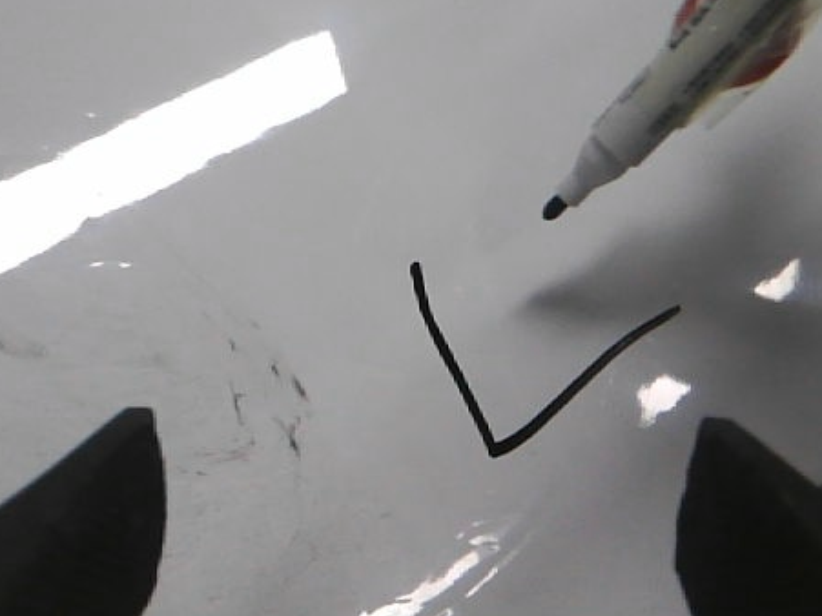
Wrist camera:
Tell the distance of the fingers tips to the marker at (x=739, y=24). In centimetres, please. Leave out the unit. 12.6
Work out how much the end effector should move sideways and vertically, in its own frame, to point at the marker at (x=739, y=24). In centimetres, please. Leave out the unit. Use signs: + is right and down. (6.9, -4.3)
